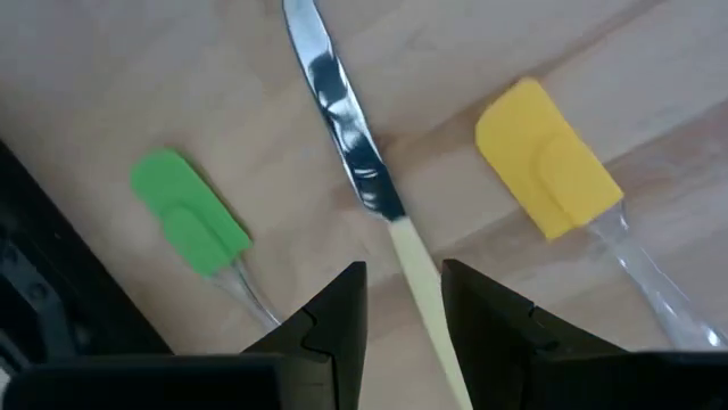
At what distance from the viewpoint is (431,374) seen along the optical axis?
0.614 ft

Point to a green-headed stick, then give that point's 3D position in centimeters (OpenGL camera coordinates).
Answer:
[187,216], at (-8.9, -0.4, -18.1)

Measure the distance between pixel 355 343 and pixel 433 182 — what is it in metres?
0.093

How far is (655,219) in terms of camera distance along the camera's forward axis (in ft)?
0.481

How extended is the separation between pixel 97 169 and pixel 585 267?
0.238 m

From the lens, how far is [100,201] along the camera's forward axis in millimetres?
191

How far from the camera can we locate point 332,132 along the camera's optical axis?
158mm

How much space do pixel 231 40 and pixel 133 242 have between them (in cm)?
11.8

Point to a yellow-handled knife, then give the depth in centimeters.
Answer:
(416,262), 16.6 centimeters

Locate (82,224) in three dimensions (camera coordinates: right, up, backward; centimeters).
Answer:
(-15.4, -0.9, -19.7)

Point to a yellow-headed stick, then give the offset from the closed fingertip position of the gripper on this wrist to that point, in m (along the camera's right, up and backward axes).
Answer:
(547, 172), offset (0.061, 0.033, -0.034)

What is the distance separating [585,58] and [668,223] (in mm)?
75

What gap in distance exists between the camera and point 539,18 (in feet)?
0.438

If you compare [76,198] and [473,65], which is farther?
[76,198]

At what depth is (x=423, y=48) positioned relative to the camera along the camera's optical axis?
0.470 ft

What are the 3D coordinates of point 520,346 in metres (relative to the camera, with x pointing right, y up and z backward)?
(0.026, -0.023, -0.062)

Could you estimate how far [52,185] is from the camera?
0.194m

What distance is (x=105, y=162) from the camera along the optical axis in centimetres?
18.4

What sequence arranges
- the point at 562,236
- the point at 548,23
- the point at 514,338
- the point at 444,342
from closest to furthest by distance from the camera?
the point at 514,338 → the point at 548,23 → the point at 562,236 → the point at 444,342

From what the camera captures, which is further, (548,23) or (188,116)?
(188,116)
